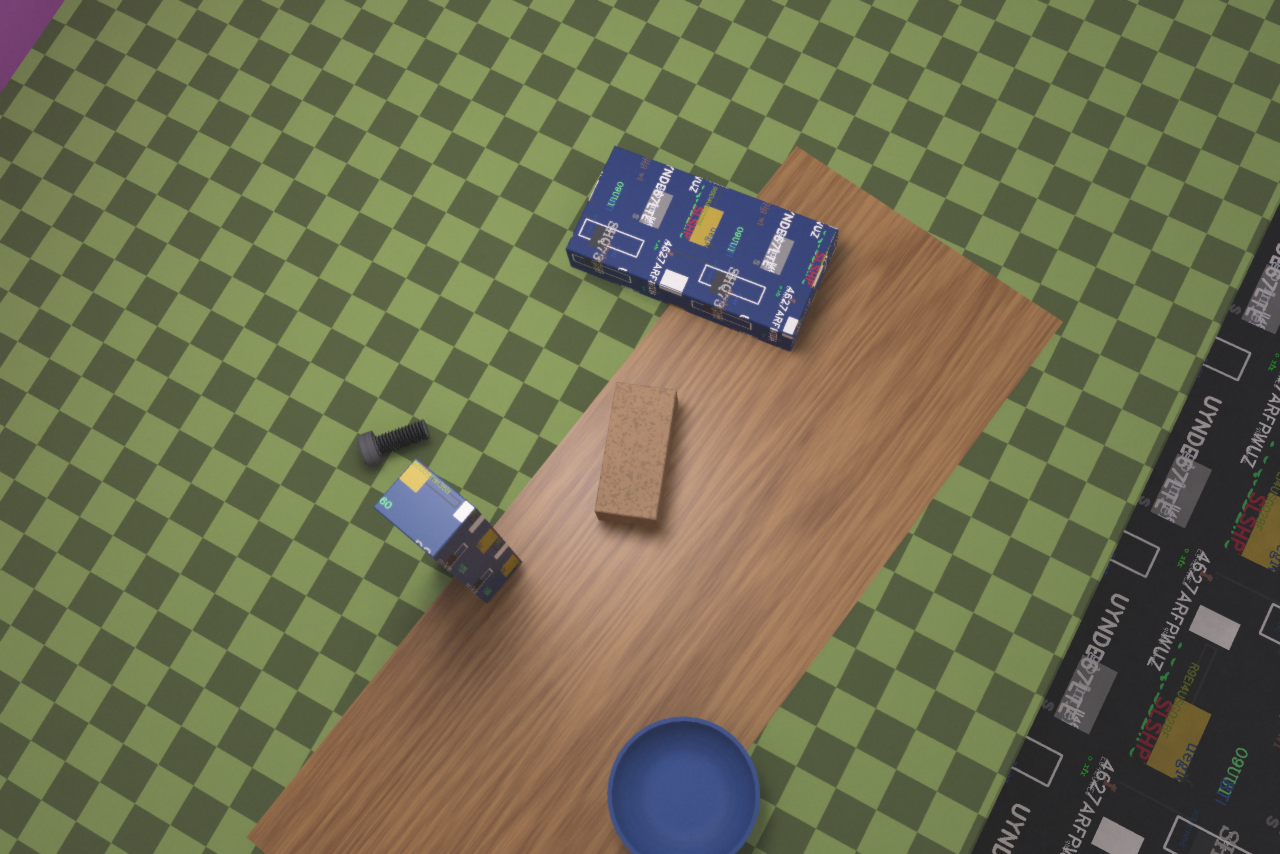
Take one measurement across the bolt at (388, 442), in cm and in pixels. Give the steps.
Physical span ≈ 5.1 cm
Edges: (360, 452), (427, 429)
Span in the image = √((427 - 360)² + (452 - 429)²) = 71 px
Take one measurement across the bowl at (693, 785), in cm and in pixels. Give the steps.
Physical span ≈ 10.1 cm
Edges: (608, 785), (758, 785)
Span in the image = 758 - 608 = 150 px
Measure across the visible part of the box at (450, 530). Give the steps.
Physical span ≈ 3.8 cm
Edges: (430, 554), (472, 505)
Span in the image = √((472 - 430)² + (554 - 505)²) = 65 px
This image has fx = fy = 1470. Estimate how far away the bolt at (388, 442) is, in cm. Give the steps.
Depth = focal length × physical span / span in the image = 1470 × 5.1 / 71 = 105.6 cm
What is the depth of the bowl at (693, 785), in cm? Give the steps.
Depth = focal length × physical span / span in the image = 1470 × 10.1 / 150 = 99.0 cm
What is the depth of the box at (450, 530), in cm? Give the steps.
Depth = focal length × physical span / span in the image = 1470 × 3.8 / 65 = 85.9 cm
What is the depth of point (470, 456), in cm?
108.6
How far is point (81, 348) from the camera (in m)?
1.130
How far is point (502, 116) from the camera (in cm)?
115.6
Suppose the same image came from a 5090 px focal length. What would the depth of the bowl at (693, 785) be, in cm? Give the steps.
Depth = focal length × physical span / span in the image = 5090 × 10.1 / 150 = 342.7 cm
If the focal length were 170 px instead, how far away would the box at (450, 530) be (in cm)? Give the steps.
Depth = focal length × physical span / span in the image = 170 × 3.8 / 65 = 9.9 cm
